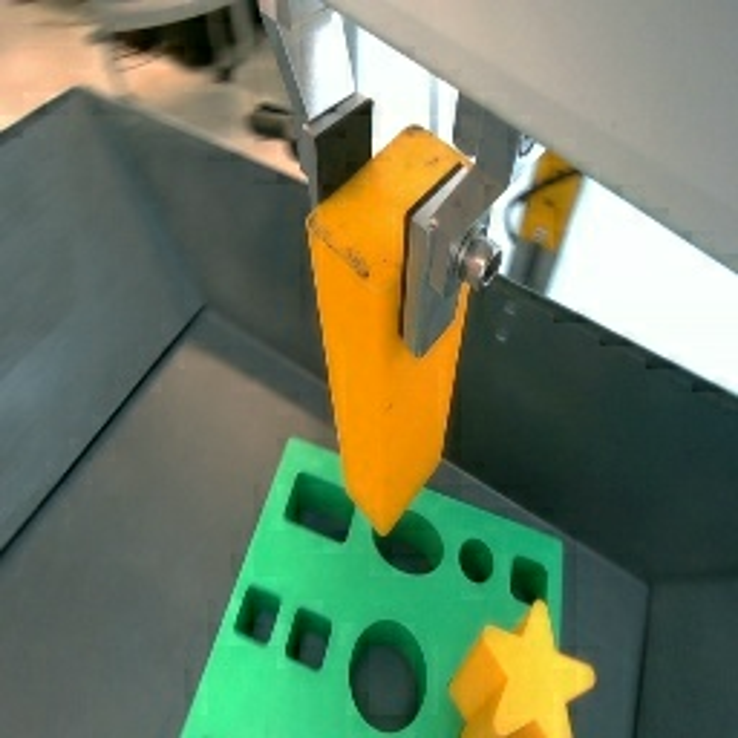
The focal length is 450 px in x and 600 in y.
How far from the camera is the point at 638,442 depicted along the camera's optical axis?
1.112 feet

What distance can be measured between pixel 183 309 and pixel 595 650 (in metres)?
0.466

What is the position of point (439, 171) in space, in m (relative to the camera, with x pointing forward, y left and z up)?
(0.149, -0.026, 0.049)

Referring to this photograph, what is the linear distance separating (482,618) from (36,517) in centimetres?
38.7

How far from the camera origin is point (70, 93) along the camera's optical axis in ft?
1.474

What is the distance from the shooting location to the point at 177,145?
43.6 centimetres

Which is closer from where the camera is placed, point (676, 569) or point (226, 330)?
point (676, 569)

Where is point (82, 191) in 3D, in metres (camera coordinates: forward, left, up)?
(0.450, 0.281, 0.134)

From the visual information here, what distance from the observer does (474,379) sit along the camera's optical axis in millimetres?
393

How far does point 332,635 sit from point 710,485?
0.933 feet

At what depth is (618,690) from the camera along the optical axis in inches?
13.56

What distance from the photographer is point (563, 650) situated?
0.356m

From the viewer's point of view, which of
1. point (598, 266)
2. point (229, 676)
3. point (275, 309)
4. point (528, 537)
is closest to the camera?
point (229, 676)

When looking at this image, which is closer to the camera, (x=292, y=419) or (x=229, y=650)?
(x=229, y=650)

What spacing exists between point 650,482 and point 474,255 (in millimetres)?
303

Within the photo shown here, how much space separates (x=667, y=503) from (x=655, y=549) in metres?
0.038

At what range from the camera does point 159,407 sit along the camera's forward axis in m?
0.455

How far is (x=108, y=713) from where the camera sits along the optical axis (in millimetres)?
330

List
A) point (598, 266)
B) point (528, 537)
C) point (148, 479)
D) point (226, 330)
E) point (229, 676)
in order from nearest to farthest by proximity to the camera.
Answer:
point (229, 676), point (528, 537), point (598, 266), point (148, 479), point (226, 330)

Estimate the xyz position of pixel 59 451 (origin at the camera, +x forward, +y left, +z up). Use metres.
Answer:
(0.412, 0.279, -0.057)

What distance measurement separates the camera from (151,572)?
378mm

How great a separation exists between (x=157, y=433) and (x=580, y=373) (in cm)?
38.4
